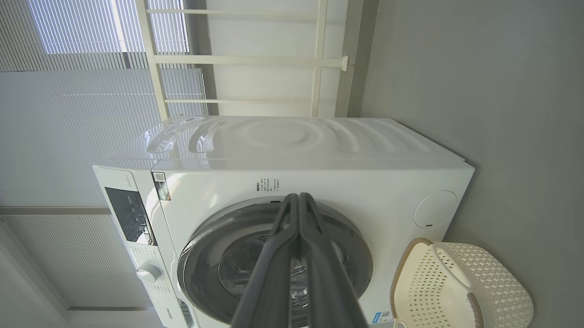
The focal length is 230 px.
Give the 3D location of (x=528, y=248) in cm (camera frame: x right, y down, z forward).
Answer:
(41.9, 15.3, 37.7)

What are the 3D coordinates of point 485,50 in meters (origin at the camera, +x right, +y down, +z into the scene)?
(0.409, -0.235, 0.456)

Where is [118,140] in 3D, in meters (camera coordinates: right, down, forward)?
(-0.958, -0.123, 1.221)

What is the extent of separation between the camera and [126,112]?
1.160 meters

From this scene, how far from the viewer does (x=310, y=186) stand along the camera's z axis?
17.68 inches

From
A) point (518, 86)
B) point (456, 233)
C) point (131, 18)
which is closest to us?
point (518, 86)

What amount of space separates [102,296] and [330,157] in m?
2.409

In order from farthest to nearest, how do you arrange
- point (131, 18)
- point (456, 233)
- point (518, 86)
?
point (131, 18) > point (456, 233) > point (518, 86)

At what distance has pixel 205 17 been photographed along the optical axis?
98.0 cm

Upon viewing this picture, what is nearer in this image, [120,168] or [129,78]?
[120,168]

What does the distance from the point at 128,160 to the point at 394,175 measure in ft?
1.741

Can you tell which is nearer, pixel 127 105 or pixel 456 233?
pixel 456 233

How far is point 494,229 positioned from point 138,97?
57.58 inches

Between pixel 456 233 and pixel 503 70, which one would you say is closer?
pixel 503 70

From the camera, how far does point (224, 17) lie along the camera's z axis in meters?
0.998

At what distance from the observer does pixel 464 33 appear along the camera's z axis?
51.1 centimetres

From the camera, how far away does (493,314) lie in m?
0.316

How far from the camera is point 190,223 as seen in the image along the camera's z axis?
47.4 cm

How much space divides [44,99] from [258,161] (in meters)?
1.408

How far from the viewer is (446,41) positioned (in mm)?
574

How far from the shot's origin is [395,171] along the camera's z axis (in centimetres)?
45.0

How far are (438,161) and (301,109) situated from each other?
0.811m

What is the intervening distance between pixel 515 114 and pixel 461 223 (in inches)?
10.58
